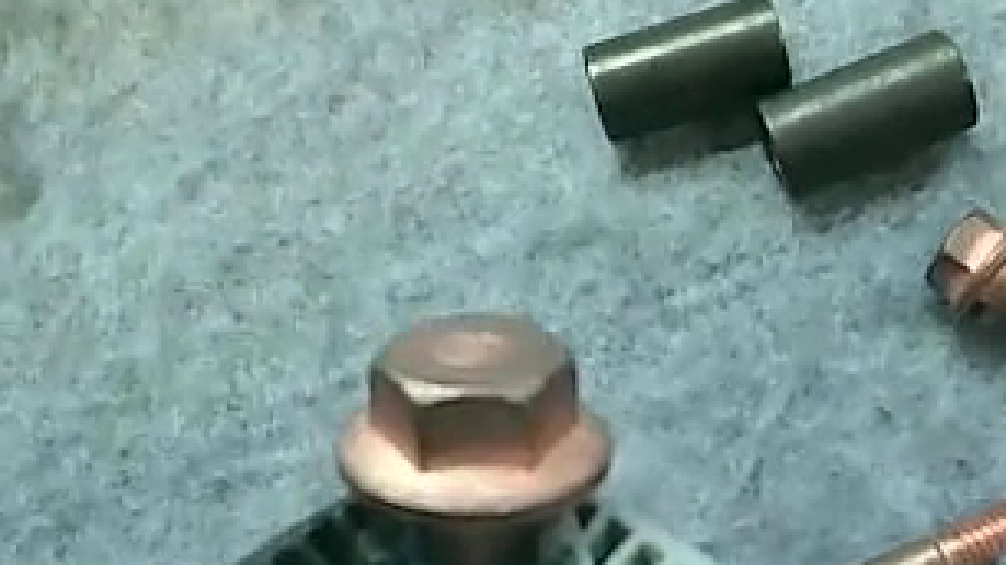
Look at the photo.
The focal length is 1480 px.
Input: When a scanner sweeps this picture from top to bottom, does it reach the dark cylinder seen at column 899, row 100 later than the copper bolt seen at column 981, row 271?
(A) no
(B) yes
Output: A
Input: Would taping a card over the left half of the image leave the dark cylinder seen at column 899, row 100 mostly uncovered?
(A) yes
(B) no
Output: A
